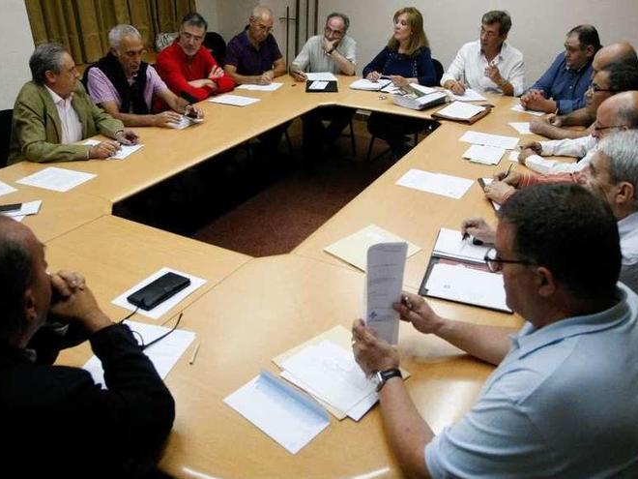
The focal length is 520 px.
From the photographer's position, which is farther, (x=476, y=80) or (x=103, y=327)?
(x=476, y=80)

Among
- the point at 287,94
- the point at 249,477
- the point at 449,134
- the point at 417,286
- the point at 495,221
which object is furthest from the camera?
the point at 287,94

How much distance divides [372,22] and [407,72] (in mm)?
1356

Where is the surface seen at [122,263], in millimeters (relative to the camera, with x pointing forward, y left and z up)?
(1756, 657, -81)

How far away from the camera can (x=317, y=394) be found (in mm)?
1213

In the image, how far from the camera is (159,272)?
1707 millimetres

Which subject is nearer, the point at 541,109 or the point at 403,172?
the point at 403,172

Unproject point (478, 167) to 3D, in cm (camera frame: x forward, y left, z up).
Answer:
(268, -82, 37)

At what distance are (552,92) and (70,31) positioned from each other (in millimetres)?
3943

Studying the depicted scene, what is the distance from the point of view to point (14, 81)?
3.52m

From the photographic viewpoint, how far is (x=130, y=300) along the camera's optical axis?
1548mm

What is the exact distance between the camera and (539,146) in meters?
2.85

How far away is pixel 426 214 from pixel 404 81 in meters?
2.11

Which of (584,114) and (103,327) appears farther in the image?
(584,114)

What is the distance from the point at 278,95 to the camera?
3.93m

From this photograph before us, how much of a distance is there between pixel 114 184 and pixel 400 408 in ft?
5.88

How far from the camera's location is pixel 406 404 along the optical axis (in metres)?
1.11

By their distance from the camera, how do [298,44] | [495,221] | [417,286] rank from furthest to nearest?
1. [298,44]
2. [495,221]
3. [417,286]

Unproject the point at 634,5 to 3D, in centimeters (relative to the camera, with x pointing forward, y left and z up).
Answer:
(439, -266, 197)

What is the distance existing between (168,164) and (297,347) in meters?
1.57

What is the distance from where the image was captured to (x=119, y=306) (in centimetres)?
154

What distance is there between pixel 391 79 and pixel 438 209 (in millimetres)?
2299

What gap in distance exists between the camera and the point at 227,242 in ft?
11.5
